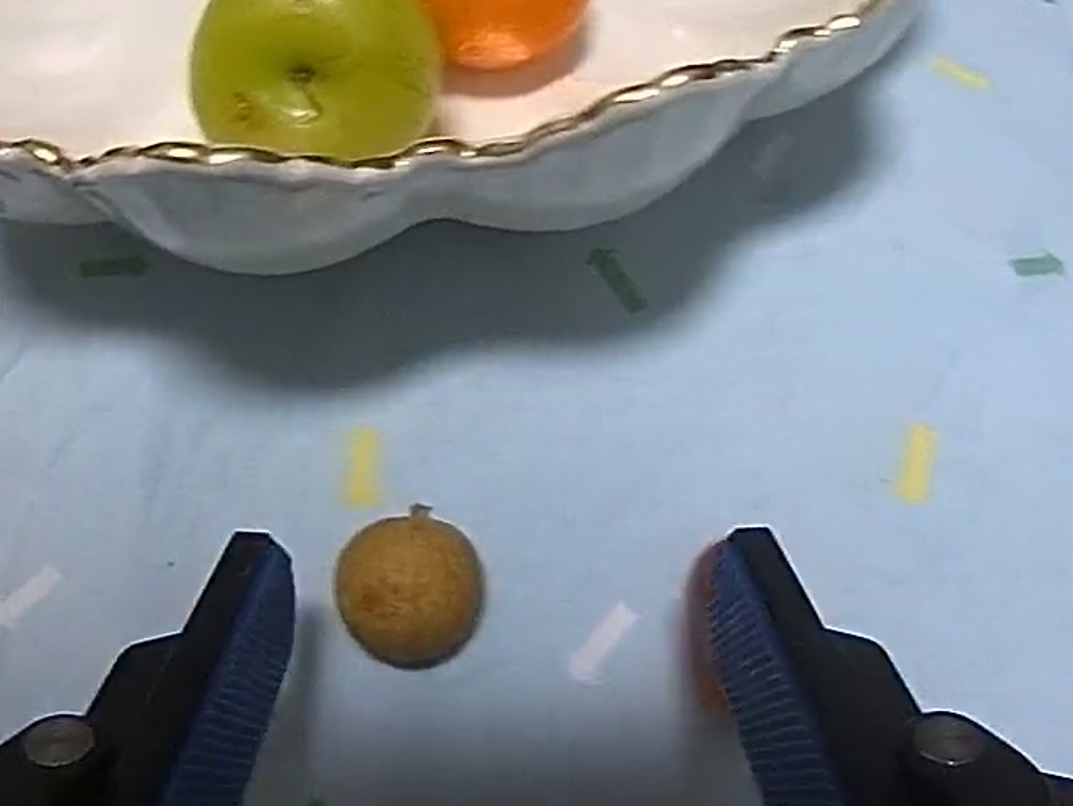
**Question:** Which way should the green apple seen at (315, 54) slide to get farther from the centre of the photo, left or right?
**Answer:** left

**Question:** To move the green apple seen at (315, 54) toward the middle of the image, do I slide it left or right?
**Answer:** right

